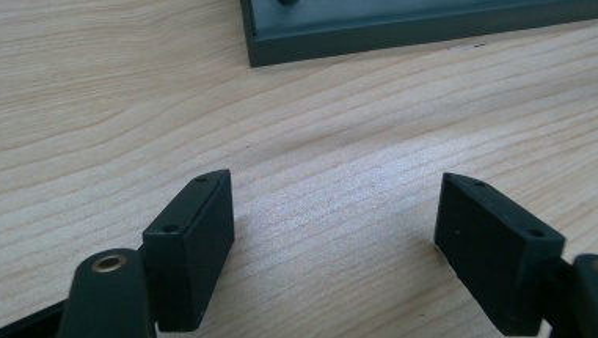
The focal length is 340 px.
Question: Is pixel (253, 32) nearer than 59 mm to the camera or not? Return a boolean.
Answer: false

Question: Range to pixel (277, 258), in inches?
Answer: 4.2 in

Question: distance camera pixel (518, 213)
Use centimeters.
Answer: 7.2 cm

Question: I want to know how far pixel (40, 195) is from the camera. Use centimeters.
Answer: 11.5 cm

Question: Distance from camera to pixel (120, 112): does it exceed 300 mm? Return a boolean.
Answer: false

